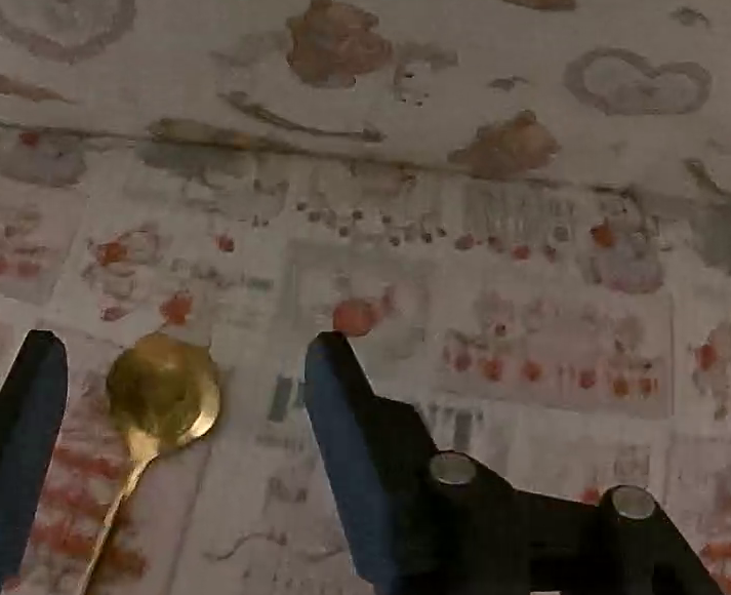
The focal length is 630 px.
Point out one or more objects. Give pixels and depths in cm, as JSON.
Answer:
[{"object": "gold spoon", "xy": [155, 417], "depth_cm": 14.1}]

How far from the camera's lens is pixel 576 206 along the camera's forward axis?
0.593ft

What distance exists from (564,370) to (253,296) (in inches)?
3.38

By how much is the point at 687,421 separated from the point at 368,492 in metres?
0.125

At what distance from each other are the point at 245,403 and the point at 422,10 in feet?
0.323

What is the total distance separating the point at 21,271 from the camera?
154mm

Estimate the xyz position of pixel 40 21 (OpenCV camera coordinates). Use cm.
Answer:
(-6.9, -6.0, 11.4)

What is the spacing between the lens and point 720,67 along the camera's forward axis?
12.3cm

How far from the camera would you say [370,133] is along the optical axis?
157 millimetres

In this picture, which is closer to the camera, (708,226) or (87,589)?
(87,589)

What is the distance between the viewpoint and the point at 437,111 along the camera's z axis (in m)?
0.148

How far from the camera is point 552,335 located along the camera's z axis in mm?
167

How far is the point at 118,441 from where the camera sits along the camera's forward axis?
14.3 centimetres

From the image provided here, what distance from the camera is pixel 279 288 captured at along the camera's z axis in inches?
6.40

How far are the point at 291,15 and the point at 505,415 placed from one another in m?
0.109

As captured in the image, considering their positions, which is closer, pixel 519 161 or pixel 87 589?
pixel 87 589

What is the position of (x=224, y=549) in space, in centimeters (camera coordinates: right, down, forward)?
(-3.0, 6.0, 13.9)
